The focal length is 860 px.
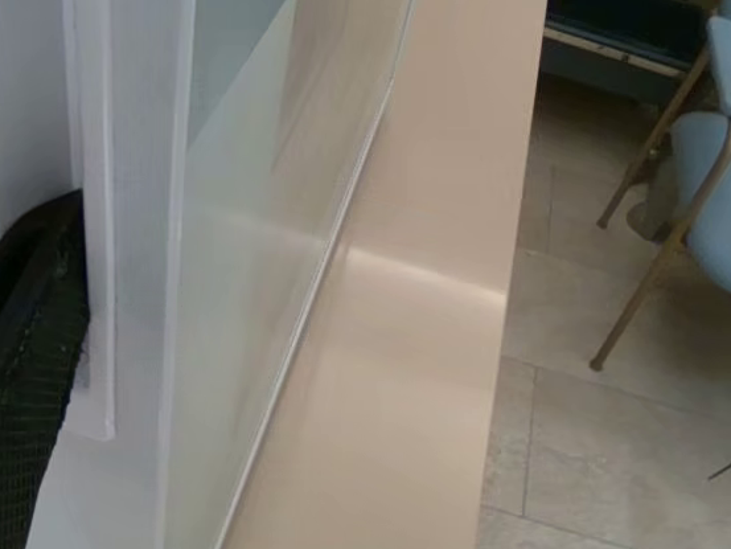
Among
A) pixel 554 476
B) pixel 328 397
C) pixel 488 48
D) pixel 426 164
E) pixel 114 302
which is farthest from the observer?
pixel 554 476

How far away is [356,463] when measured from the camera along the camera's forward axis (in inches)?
14.11

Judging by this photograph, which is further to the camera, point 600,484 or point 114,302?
point 600,484

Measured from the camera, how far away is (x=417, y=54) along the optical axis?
1.991 feet

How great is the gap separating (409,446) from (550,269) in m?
1.551

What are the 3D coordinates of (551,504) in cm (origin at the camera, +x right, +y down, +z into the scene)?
(31.6, 38.8, 146.2)

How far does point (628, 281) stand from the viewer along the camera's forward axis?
1899 mm

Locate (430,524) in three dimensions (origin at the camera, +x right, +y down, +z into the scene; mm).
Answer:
(26, 100, 345)

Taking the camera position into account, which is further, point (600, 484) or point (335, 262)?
point (600, 484)

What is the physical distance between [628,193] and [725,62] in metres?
0.709

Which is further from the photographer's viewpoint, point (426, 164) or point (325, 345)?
point (426, 164)

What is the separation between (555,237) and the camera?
1.954 m

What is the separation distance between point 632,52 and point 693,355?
749mm

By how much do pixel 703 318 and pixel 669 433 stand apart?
36.0 cm

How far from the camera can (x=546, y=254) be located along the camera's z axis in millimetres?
1903

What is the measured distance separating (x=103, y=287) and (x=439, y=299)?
0.323 m

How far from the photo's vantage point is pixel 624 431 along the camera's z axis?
1.611 meters

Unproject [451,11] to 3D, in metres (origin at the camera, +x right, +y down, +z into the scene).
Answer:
(0.067, -0.206, 0.668)

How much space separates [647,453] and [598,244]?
548mm

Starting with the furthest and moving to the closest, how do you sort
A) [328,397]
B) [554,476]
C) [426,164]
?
[554,476], [426,164], [328,397]

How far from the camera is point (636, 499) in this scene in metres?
1.515

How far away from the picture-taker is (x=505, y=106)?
57.9 cm

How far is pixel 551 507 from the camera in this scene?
4.782 feet
